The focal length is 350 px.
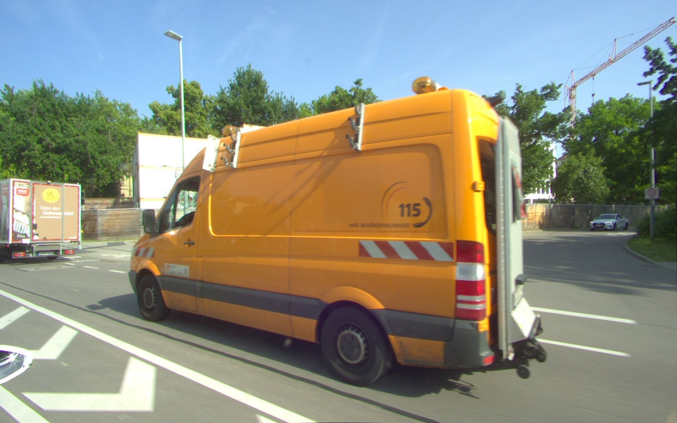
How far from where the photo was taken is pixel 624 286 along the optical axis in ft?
25.8

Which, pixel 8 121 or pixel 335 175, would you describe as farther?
pixel 8 121

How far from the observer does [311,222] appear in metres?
3.46

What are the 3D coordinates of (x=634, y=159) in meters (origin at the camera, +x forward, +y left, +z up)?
(47.03, -40.20, 7.58)

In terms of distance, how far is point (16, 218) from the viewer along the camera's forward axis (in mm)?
12239

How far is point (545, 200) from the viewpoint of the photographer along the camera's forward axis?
8.86 feet

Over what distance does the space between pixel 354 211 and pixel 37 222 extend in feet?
46.3

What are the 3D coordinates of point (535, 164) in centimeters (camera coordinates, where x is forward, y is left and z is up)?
(257, -145, 38)

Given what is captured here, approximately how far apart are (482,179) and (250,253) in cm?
254

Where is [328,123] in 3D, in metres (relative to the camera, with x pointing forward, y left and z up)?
(3.51, 0.11, 0.92)

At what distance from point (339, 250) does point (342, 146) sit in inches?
37.6

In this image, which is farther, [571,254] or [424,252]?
[571,254]

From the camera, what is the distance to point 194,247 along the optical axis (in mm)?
4530

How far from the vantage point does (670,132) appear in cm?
1474

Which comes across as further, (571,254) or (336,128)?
(571,254)

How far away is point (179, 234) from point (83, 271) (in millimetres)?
8422

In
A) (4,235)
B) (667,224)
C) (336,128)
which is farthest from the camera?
(667,224)

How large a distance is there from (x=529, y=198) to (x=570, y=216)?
1463 inches

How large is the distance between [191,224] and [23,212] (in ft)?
37.9

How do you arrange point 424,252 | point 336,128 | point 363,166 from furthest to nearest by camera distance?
point 336,128
point 363,166
point 424,252

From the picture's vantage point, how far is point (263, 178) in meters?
3.90

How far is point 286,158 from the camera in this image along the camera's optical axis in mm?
3732

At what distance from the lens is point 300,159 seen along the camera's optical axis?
361cm
